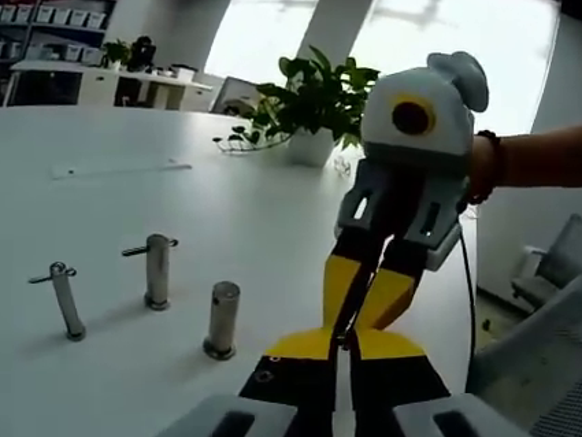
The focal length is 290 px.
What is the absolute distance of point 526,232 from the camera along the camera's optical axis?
1.773 meters

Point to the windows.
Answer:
(444, 11)

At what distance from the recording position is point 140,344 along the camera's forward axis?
0.625 ft

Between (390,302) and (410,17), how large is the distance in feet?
9.562

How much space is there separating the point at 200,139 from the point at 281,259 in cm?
56.6

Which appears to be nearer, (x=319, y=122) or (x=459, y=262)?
(x=459, y=262)

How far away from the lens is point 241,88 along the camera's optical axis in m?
2.109

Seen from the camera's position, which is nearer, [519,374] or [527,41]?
[519,374]

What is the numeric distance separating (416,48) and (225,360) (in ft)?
9.021

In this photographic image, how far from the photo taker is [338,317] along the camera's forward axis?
5.57 inches

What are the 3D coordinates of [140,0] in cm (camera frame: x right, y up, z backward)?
(-292.7, 373.9, -358.2)

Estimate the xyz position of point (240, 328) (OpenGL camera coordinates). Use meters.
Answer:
(-0.048, -0.098, -0.245)

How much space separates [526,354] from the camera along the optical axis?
0.199 m

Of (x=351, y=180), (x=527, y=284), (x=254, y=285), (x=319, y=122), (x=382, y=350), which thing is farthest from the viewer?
(x=527, y=284)

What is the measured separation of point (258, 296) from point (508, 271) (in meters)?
2.460

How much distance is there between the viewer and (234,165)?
66.3 centimetres

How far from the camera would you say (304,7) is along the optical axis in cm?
281.8

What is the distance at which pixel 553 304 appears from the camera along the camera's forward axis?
20.1 centimetres
